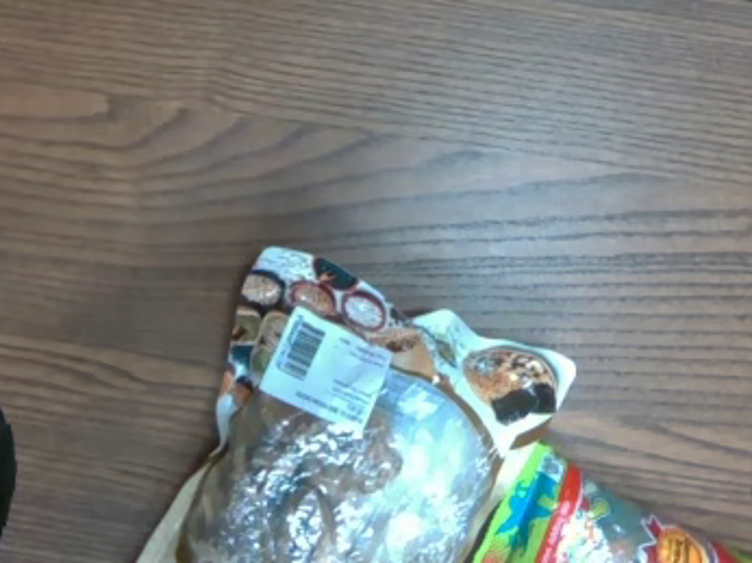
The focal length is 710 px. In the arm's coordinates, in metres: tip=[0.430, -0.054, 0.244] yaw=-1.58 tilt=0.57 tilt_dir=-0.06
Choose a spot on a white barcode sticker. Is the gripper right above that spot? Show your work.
White barcode sticker: at (324, 374)
Going straight down, the gripper lands at: (358, 326)
Error right in the image: about -0.015 m
Error up in the image: about -0.021 m
Image right, in the arm's axes = (cos(yaw), sin(yaw)) = (cos(-1.58), sin(-1.58)) = (-0.009, -1.000)
Image up, in the arm's axes = (-sin(yaw), cos(yaw)) = (1.000, -0.009)
Move = error right * image right + error up * image up = -0.015 * (-0.009, -1.000) + (-0.021) * (1.000, -0.009) = (-0.021, 0.015) m
Target = tip + move = (0.430, -0.054) + (-0.021, 0.015) = (0.409, -0.039) m
Distance to move = sqrt((-0.021)^2 + 0.015^2) = 0.026 m
Lined up (within 0.02 m)? 0.026 >= 0.02, so no
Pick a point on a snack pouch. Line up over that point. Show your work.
Snack pouch: at (387, 409)
Going straight down, the gripper lands at: (358, 326)
Error right in the image: about 0.012 m
Error up in the image: about -0.036 m
Image right, in the arm's axes = (cos(yaw), sin(yaw)) = (cos(-1.58), sin(-1.58)) = (-0.009, -1.000)
Image up, in the arm's axes = (-sin(yaw), cos(yaw)) = (1.000, -0.009)
Move = error right * image right + error up * image up = 0.012 * (-0.009, -1.000) + (-0.036) * (1.000, -0.009) = (-0.036, -0.012) m
Target = tip + move = (0.430, -0.054) + (-0.036, -0.012) = (0.394, -0.066) m
Distance to move = sqrt((-0.036)^2 + (-0.012)^2) = 0.038 m
Lined up to begin with (within 0.02 m)? 0.038 >= 0.02, so no
